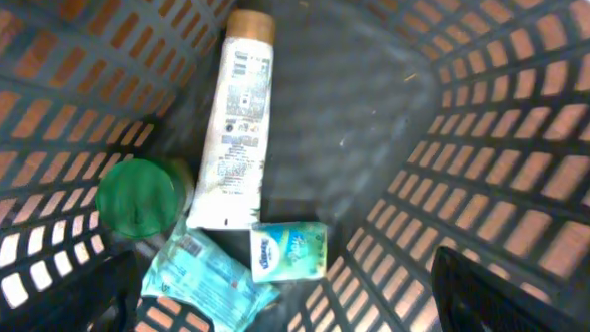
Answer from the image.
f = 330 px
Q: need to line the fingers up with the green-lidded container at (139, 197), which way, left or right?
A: Confirmed: left.
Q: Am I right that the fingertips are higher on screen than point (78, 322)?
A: Yes.
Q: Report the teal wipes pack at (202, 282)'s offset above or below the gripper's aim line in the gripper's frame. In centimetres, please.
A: The up/down offset of the teal wipes pack at (202, 282) from the tool axis, in the gripper frame, is 17.4 centimetres down.
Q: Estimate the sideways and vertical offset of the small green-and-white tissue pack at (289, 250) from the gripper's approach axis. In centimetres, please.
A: Move the gripper 0.2 centimetres to the right and 15.4 centimetres down.
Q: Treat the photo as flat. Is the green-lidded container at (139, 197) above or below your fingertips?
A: The green-lidded container at (139, 197) appears above the fingertips in the photo.
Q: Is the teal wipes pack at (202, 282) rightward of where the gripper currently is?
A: no
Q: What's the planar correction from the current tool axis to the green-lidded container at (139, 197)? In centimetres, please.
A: Aligning the claw with the green-lidded container at (139, 197) in the gripper frame takes 12.0 centimetres to the left and 7.6 centimetres down.
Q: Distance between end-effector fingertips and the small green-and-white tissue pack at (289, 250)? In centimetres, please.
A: 23.2 centimetres away.
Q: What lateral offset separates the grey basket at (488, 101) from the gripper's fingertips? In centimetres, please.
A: 16.5 centimetres to the right.
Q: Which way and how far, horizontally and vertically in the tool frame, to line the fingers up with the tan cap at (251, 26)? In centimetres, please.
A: In the end effector's frame, pointing the fingers straight at the tan cap at (251, 26) calls for a shift of 3.4 centimetres to the left and 4.4 centimetres up.
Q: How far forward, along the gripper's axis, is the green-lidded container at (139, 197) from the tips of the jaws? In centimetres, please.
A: Close to 14.9 centimetres.
